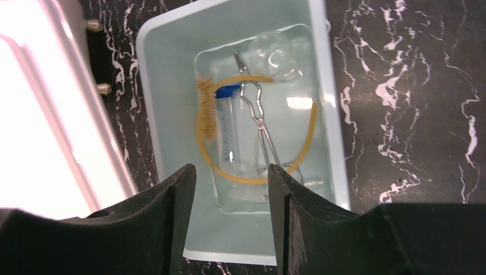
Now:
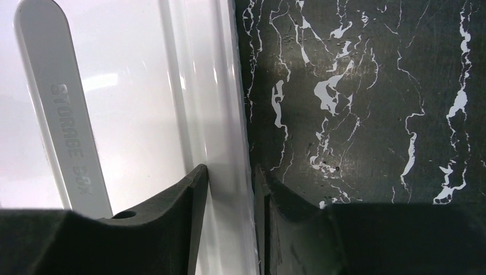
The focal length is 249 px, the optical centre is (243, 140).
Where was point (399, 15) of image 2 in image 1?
[441, 25]
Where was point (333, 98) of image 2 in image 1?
[393, 96]
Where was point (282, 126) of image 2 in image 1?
[352, 122]
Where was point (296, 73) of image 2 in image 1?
[359, 80]
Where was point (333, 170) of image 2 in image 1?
[400, 155]
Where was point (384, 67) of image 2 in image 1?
[435, 66]
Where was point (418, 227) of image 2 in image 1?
on the gripper
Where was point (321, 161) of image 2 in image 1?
[388, 148]
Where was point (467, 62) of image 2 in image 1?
out of view
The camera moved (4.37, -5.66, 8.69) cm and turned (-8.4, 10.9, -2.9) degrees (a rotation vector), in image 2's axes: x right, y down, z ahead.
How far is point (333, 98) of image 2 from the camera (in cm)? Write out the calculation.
Match in image 1: (393, 96)
Lens distortion: small
Corrected for the turn = (393, 96) rotated by (8.4, -10.9, 2.9) degrees = (341, 69)
Shift in y = 69 − 98 = -29 px
Pixels from centre = 69 − 140 = -71 px
Depth = (focal length × move down − pixels from centre × move ahead) ÷ shift = (249 × (-5.66) − (-71) × 8.69) ÷ (-29) = (-1409.34 − (-616.99)) ÷ (-29) = -792.35 ÷ (-29) = 27.3 cm
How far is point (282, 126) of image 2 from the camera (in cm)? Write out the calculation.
Match in image 1: (352, 122)
Lens distortion: small
Corrected for the turn = (352, 122) rotated by (8.4, -10.9, 2.9) degrees = (302, 91)
Shift in y = 91 − 126 = -35 px
Pixels from centre = 91 − 140 = -49 px
Depth = (focal length × move down − pixels from centre × move ahead) ÷ shift = (249 × (-5.66) − (-49) × 8.69) ÷ (-35) = (-1409.34 − (-425.81)) ÷ (-35) = -983.53 ÷ (-35) = 28.1 cm
